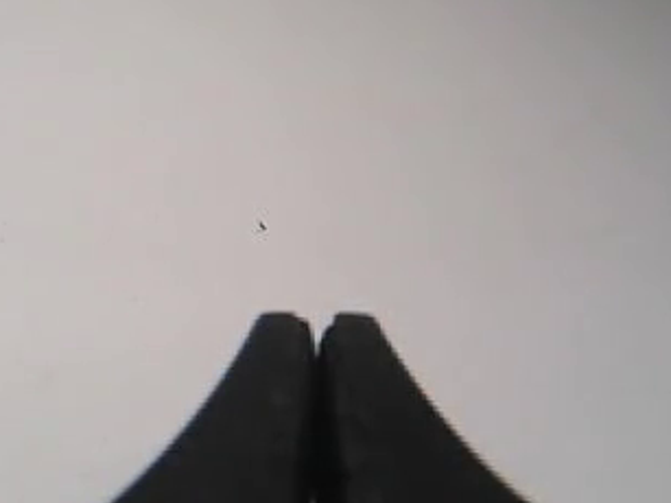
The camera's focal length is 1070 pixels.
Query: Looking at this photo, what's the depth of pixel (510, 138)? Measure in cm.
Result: 49.3
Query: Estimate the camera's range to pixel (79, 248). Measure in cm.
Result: 42.2
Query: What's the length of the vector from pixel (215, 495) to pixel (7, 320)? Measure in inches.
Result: 12.9
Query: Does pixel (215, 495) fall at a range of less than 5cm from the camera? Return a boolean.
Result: false
